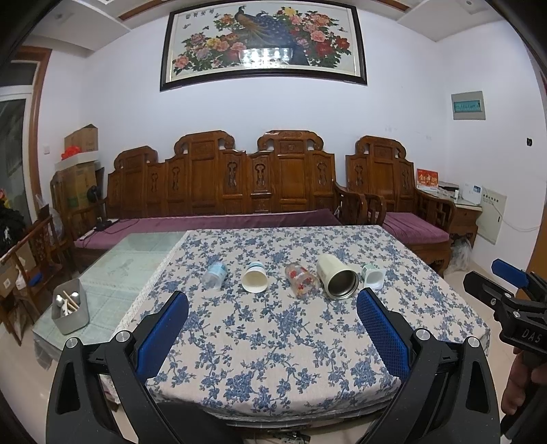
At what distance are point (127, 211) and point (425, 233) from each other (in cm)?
243.1

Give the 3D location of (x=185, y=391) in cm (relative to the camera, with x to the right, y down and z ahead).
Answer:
(-15.8, 28.7, 27.2)

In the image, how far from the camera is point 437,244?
1.115 metres

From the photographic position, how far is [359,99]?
143.7 centimetres

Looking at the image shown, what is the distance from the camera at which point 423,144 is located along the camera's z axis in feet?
4.982

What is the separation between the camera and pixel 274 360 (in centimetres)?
35.4

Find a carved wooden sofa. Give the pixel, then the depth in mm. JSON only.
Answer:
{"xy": [221, 183], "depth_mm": 1609}

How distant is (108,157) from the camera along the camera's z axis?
1545mm

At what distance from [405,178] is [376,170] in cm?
31.4

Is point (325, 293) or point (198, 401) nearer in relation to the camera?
point (198, 401)

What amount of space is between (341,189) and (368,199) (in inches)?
9.94

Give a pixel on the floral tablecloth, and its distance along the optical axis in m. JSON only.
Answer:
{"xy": [273, 341], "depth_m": 0.400}

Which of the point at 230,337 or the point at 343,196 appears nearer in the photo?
the point at 230,337

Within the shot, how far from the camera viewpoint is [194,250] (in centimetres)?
79.7

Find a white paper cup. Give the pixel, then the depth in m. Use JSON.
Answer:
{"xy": [254, 277], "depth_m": 0.556}

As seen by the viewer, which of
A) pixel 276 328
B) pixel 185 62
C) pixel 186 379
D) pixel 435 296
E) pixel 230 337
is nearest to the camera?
pixel 186 379

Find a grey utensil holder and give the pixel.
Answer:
(70, 310)

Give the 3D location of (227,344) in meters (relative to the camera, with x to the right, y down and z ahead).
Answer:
(-0.096, 0.237, 0.390)

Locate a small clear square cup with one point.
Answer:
[373,276]

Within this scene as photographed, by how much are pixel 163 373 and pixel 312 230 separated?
0.839 metres

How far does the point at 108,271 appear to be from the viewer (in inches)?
24.74

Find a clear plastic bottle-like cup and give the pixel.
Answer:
[215, 273]

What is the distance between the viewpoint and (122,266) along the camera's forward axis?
671 mm
